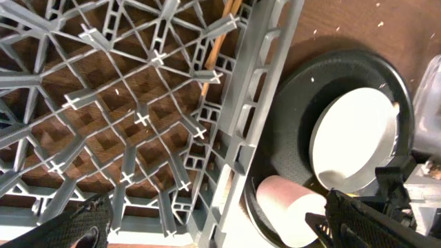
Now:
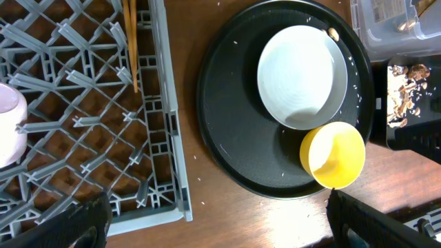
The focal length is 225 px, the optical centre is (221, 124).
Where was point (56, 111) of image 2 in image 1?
[96, 76]
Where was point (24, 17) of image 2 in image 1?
out of view
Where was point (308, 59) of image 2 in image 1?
[364, 124]
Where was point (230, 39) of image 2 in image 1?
[309, 74]
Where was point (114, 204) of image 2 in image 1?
[119, 205]
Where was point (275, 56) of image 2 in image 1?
[340, 109]
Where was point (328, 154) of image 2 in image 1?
hidden
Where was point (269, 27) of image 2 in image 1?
[346, 78]
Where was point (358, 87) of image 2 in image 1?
hidden
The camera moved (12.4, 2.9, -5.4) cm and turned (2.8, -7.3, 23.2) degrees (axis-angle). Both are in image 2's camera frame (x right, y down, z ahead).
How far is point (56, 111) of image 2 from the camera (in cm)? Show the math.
In image 1: (96, 76)
Lens distortion: small
Without the rotation = (96, 76) rotated by (-2.8, 7.3, -23.2) degrees = (125, 134)
Disparity in x = 125 - 56 = 69 px
Pixels from centre = 125 - 221 = -96 px
Depth = (focal length · move right - pixels from centre · move ahead) / disparity = (225 · 12.4 - (-96) · (-5.4)) / 69 = (2790 - 518.4) / 69 = 2271.6 / 69 = 32.9 cm
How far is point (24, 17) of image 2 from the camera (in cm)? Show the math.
In image 1: out of view, so can't triangulate
Depth ≈ 30.8 cm
